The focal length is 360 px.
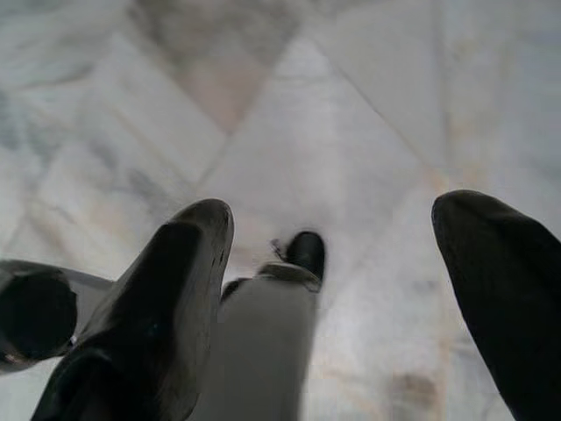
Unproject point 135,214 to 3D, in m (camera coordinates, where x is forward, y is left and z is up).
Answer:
(0.673, 0.276, -0.016)

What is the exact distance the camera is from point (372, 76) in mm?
616

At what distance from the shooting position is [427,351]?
604mm

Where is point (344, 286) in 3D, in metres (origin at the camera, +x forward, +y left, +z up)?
(0.618, -0.111, -0.140)

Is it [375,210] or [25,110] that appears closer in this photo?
[375,210]

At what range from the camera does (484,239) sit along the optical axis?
7.4 centimetres

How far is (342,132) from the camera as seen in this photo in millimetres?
620

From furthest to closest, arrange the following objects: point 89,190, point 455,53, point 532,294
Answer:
1. point 89,190
2. point 455,53
3. point 532,294

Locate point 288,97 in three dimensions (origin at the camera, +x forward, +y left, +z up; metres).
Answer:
(0.633, -0.015, 0.194)

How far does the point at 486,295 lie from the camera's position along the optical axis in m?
0.07

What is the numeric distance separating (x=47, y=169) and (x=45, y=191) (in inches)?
1.86

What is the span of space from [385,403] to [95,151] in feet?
2.38

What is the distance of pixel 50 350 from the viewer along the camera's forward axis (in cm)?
32.8

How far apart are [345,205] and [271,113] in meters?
0.21

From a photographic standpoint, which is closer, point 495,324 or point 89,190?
point 495,324

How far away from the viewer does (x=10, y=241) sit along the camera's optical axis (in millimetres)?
719

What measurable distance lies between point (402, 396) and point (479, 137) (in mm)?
465

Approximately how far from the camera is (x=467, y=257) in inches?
3.20

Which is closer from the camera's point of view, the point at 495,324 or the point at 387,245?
the point at 495,324

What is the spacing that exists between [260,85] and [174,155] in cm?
20.6

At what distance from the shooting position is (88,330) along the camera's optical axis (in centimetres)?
5.9

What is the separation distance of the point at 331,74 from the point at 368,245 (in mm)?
307

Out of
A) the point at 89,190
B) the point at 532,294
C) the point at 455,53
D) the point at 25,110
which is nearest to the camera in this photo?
the point at 532,294
